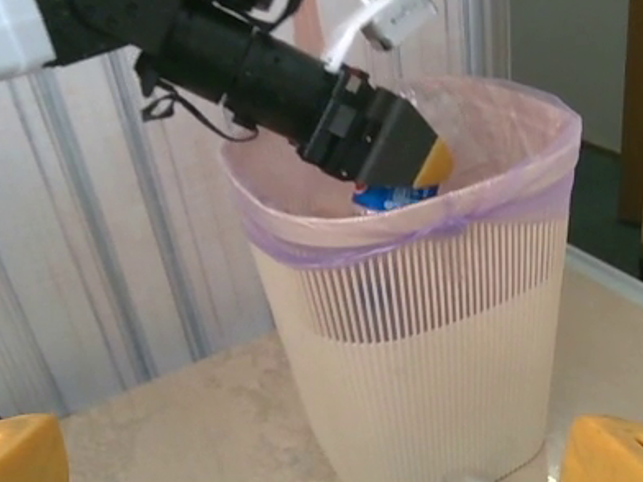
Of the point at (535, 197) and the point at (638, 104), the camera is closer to the point at (535, 197).
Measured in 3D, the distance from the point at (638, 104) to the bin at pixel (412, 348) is 1993 millimetres.
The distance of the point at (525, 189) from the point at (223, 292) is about 500 millimetres.
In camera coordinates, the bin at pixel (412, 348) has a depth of 456 millimetres.
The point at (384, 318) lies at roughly 439 millimetres from the camera.
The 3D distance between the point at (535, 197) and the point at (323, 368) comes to 199 millimetres.
